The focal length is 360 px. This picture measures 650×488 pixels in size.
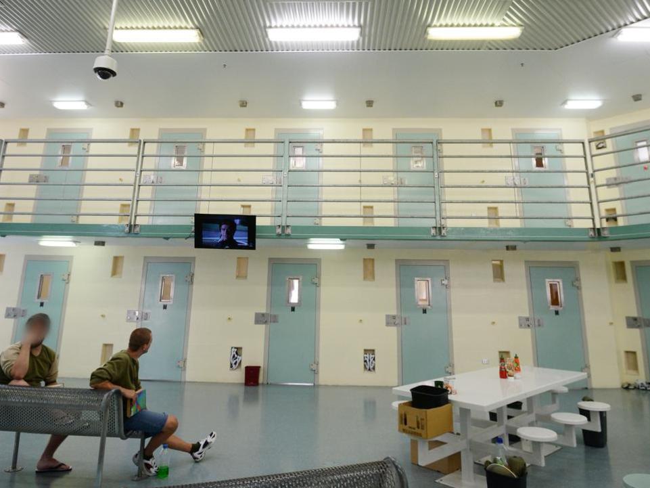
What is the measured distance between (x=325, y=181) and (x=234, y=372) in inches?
157

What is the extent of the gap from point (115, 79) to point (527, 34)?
22.3ft

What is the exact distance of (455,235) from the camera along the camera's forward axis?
5.17m

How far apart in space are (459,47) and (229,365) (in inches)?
261

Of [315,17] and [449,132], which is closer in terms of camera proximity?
[315,17]

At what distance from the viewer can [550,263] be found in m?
6.28

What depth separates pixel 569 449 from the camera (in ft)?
11.0

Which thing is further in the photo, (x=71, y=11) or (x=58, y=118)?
(x=58, y=118)

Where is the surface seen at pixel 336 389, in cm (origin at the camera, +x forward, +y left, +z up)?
(621, -23, -253)

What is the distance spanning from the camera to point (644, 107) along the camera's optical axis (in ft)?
20.2

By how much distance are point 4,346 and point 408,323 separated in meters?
7.79

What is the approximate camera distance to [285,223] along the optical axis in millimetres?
5545

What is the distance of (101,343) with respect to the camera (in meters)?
7.24

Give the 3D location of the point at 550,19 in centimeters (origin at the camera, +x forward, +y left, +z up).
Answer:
(452, -308, 306)

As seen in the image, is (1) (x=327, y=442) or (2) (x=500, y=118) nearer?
(1) (x=327, y=442)

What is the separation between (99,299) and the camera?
7385 millimetres

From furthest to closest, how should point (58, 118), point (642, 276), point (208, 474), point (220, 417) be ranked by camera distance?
point (58, 118)
point (642, 276)
point (220, 417)
point (208, 474)

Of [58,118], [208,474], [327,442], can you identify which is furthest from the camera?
[58,118]

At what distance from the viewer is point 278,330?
6773mm

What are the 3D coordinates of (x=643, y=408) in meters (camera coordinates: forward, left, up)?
(4.54, -4.54, -2.35)

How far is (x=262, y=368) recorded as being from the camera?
6702 millimetres

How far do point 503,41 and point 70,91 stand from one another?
25.0ft

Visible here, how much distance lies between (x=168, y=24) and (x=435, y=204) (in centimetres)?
457
